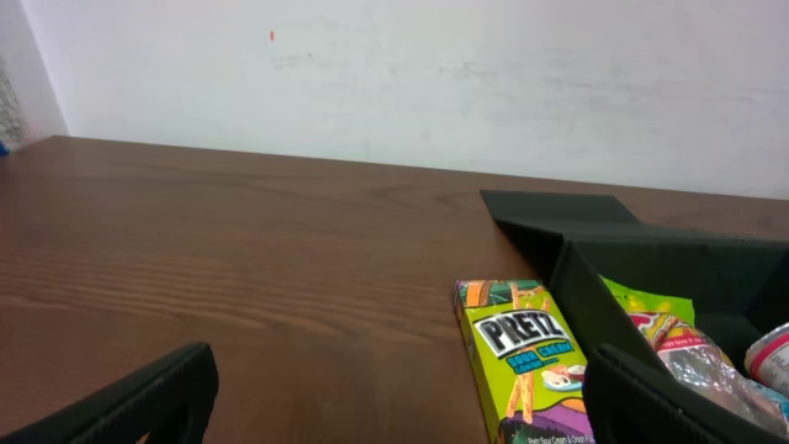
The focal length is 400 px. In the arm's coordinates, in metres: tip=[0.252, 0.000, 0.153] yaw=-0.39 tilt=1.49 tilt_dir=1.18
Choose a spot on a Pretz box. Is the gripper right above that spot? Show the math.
Pretz box: pixel (524, 358)
Going straight down, the gripper lands: below the image
Gap right in the image: about 0.098 m
Gap up in the image: about 0.122 m
Image right, in the arm's axes = (cos(yaw), sin(yaw)) = (cos(-0.39), sin(-0.39)) = (0.925, -0.380)
Image up, in the arm's axes = (-sin(yaw), cos(yaw)) = (0.380, 0.925)
Move = gap right * image right + gap up * image up = 0.098 * (0.925, -0.380) + 0.122 * (0.380, 0.925) = (0.137, 0.076) m
Target = tip + move = (0.252, 0.000) + (0.137, 0.076) = (0.389, 0.076) m
Length of the move = sqrt(0.137^2 + 0.076^2) = 0.157 m
Lined up (within 0.02 m)? 0.157 >= 0.02, so no
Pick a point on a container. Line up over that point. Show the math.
Container: pixel (667, 267)
Going straight down, the gripper lands: below the image
Gap right in the image: about 0.240 m
Gap up in the image: about 0.210 m
Image right, in the arm's axes = (cos(yaw), sin(yaw)) = (cos(-0.39), sin(-0.39)) = (0.925, -0.380)
Image up, in the arm's axes = (-sin(yaw), cos(yaw)) = (0.380, 0.925)
Move = gap right * image right + gap up * image up = 0.240 * (0.925, -0.380) + 0.210 * (0.380, 0.925) = (0.302, 0.103) m
Target = tip + move = (0.252, 0.000) + (0.302, 0.103) = (0.554, 0.103) m
Length of the move = sqrt(0.302^2 + 0.103^2) = 0.319 m
Lined up to begin with (within 0.02 m)? 0.319 >= 0.02, so no
